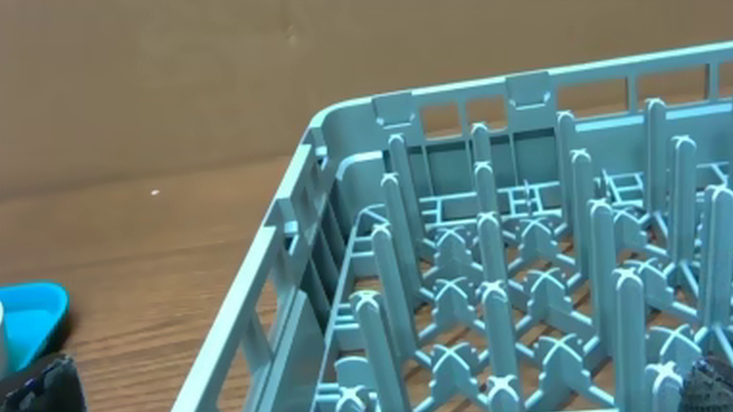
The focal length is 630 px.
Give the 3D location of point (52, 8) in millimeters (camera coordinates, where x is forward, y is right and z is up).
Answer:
(591, -302, 190)

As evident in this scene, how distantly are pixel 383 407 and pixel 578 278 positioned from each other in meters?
0.156

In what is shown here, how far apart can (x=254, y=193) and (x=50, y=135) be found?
0.826 ft

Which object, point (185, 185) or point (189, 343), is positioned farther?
point (185, 185)

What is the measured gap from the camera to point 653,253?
0.381 meters

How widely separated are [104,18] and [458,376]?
487 mm

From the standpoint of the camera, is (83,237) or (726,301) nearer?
(726,301)

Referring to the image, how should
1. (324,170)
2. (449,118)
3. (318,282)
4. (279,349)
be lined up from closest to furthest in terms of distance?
1. (279,349)
2. (318,282)
3. (324,170)
4. (449,118)

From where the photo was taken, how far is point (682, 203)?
13.67 inches

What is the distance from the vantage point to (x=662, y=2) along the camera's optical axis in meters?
0.539

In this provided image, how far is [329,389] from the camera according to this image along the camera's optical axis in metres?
0.334

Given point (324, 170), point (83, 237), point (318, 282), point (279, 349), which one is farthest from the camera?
point (83, 237)

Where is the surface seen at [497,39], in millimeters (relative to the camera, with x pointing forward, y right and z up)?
(569, 122, 155)

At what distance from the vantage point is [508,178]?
17.96 inches

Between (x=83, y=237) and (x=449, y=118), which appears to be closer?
(x=449, y=118)

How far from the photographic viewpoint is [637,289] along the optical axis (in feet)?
0.797

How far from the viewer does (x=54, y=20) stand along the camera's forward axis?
0.597 metres

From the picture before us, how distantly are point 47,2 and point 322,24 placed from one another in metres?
0.266

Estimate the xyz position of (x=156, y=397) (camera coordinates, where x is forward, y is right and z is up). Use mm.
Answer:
(379, -124, -112)

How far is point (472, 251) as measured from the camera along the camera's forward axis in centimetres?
40.8

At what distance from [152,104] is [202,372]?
0.462 meters

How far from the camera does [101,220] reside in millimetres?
608

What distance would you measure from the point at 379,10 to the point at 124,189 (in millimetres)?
328
